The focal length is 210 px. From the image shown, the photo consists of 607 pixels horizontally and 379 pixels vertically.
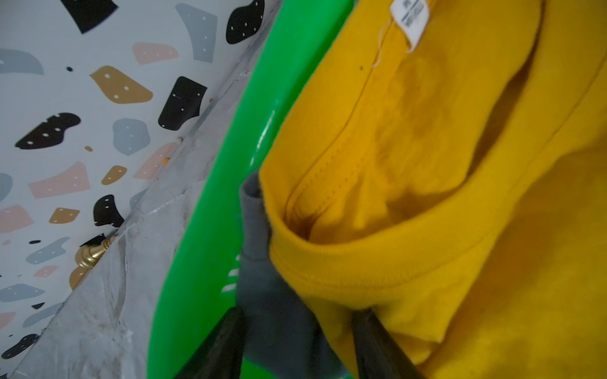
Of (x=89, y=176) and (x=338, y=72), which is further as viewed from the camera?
(x=89, y=176)

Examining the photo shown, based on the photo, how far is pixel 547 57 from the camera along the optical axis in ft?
0.258

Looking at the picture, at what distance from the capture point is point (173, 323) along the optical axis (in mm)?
83

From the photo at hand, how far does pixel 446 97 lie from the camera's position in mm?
80

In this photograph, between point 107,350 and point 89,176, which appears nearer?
point 89,176

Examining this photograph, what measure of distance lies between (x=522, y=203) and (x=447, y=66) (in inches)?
2.37

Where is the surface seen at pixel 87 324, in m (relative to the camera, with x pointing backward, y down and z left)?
(-0.245, 0.141, 0.247)

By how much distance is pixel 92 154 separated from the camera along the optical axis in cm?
19.5

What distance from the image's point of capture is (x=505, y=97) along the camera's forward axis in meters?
0.079

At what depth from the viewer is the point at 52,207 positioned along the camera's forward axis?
7.91 inches

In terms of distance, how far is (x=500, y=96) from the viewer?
7.9cm

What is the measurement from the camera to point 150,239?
22.2 centimetres

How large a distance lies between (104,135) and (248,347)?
214 mm

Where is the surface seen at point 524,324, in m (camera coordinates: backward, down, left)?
(-0.080, 0.046, -0.085)

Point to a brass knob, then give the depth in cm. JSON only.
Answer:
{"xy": [89, 255], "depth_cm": 25.1}

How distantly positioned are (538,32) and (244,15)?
21.2cm

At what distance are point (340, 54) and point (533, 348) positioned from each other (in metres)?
0.123

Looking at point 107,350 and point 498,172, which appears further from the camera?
point 107,350
